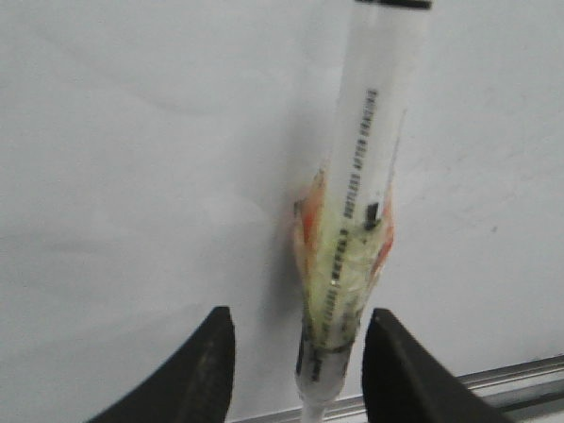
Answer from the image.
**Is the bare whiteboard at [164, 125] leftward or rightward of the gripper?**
left

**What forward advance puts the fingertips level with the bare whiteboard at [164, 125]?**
2.0 centimetres

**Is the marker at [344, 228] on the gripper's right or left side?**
right

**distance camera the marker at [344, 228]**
11.1 centimetres

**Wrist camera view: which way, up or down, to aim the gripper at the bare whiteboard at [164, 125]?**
up

